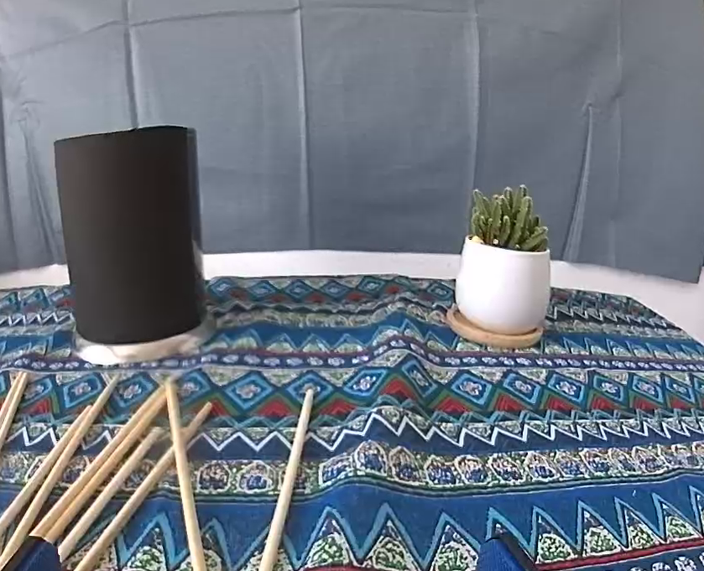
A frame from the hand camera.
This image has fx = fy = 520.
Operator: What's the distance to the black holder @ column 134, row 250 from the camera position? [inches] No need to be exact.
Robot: ~13 inches.
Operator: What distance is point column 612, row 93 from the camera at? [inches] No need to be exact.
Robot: ~24 inches.
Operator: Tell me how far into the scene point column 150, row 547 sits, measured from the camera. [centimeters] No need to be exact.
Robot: ~17 centimeters.
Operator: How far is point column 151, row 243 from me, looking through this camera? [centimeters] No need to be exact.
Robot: ~33 centimeters.
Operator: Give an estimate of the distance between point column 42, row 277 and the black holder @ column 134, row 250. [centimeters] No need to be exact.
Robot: ~40 centimeters.
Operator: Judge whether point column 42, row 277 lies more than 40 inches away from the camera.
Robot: No.
